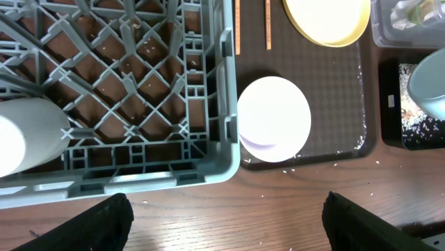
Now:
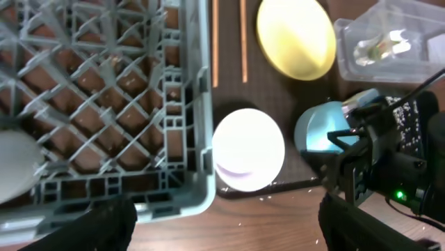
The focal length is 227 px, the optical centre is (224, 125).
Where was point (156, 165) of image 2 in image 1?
[178, 134]
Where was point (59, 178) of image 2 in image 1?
[86, 145]
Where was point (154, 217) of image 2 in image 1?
[178, 183]
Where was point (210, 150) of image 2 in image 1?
[234, 118]
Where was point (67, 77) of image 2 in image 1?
[88, 43]
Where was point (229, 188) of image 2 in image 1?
[252, 159]
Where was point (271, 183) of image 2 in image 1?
[295, 156]
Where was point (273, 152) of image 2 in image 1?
[299, 123]
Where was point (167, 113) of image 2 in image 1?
[188, 82]
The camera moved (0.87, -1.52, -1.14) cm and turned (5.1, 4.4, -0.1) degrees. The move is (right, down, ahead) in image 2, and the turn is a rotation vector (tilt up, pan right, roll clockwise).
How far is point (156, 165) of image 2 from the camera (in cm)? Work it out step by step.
Same point in image 1: (178, 134)
Lens distortion: small
Without the rotation = (178, 134) rotated by (-5.1, -4.4, 0.1) degrees = (159, 155)
Shift in y = 155 - 165 = -10 px
Pixels from centre = 155 - 125 = 30 px
Depth = (focal length * move down - pixels from centre * move ahead) / shift = (227 * (-1.52) - 30 * (-1.14)) / (-10) = (-345.04 - (-34.2)) / (-10) = -310.84 / (-10) = 31.1 cm
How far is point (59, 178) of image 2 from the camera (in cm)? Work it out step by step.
Same point in image 1: (86, 145)
Lens distortion: small
Without the rotation = (86, 145) rotated by (-5.1, -4.4, 0.1) degrees = (59, 167)
Shift in y = 167 - 178 = -11 px
Pixels from centre = 167 - 125 = 42 px
Depth = (focal length * move down - pixels from centre * move ahead) / shift = (227 * (-1.52) - 42 * (-1.14)) / (-11) = (-345.04 - (-47.88)) / (-11) = -297.16 / (-11) = 27.0 cm
